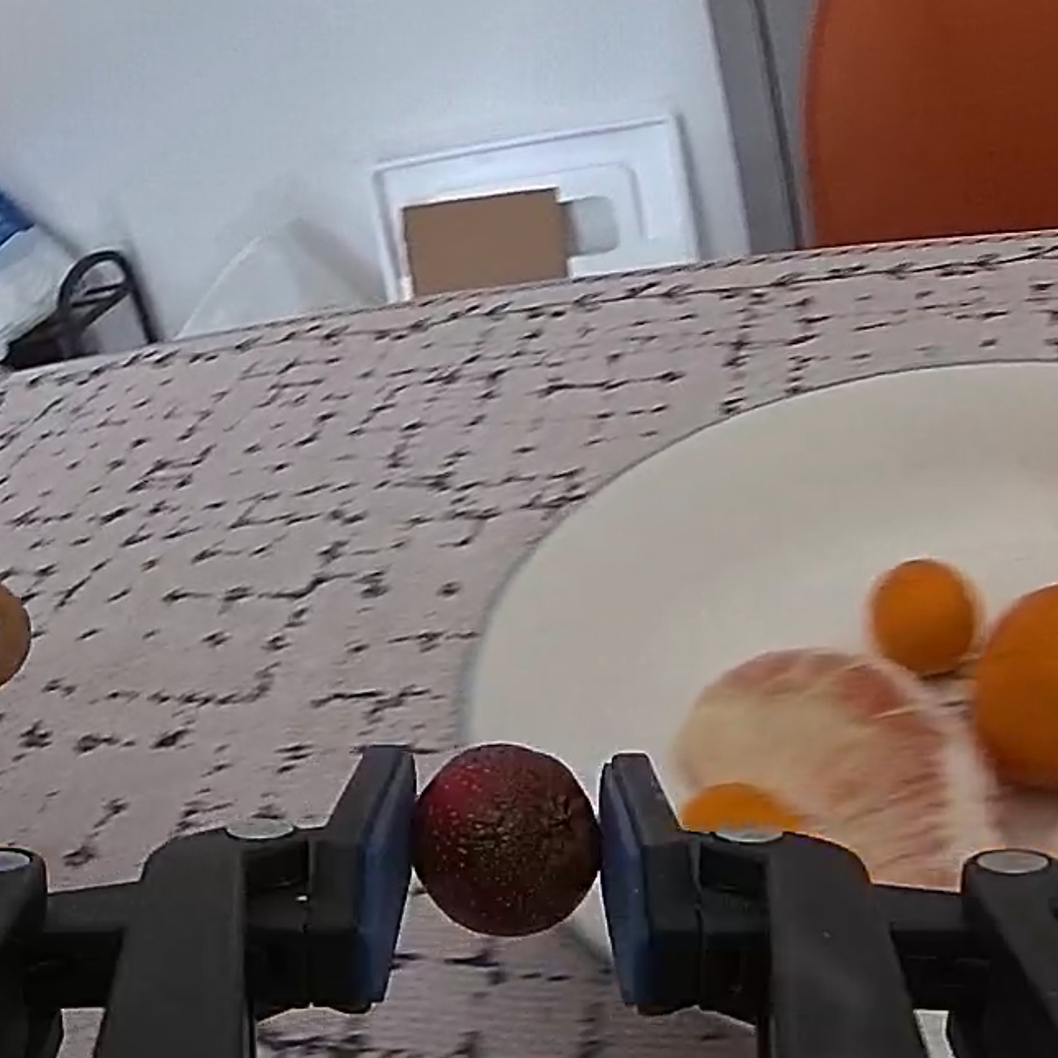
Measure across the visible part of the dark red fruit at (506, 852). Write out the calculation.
Real size ≈ 2.0 cm
Edge pixels: (506, 745), (506, 937)
Apparent size = 937 - 745 = 192 px
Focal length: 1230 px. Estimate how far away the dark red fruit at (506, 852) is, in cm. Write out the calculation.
Distance from the camera = focal length * real size / apparent size = 1230 * 2.0 / 192 = 12.8 cm
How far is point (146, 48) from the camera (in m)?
1.791
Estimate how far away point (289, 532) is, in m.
0.376
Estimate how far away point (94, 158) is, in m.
1.905
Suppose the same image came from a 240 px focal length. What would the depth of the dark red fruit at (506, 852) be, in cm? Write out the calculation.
Distance from the camera = focal length * real size / apparent size = 240 * 2.0 / 192 = 2.5 cm
